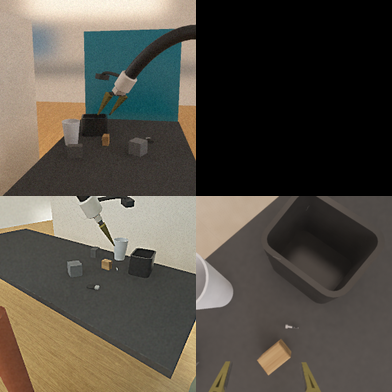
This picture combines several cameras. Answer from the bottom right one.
1. How far ahead, along the approach direction, is the bolt at (290, 326) from the gripper fingers, in inches? Digits only.
4.4
2. How far ahead, along the approach direction, is the block at (274, 357) from the gripper fingers, in inches? Digits only.
2.4
3. So if I just push forward from here, do I pass within 1 in of the block at (274, 357)? Write 1 for yes and 0 for no.
0
4. Determine if the bolt at (290, 326) is positioned left of the end effector. Write 1 for yes and 0 for no.
0
